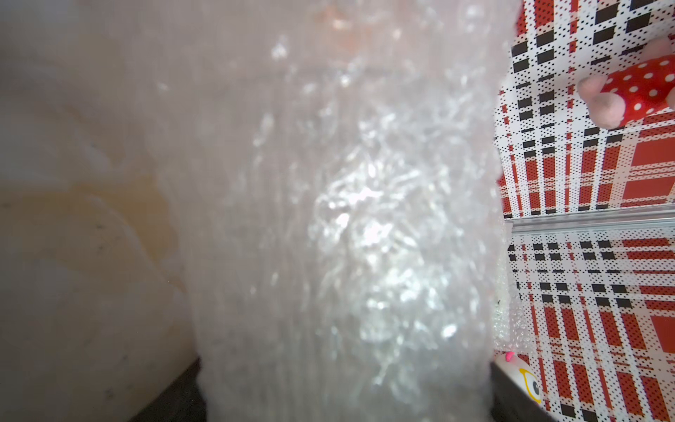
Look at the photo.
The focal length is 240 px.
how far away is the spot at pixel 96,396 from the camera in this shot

6.4 centimeters

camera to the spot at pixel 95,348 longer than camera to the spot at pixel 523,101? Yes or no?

no

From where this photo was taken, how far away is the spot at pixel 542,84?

44.1 centimeters

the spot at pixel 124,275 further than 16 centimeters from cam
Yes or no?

no

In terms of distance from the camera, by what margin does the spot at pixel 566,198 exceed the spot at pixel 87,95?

56.4 centimeters

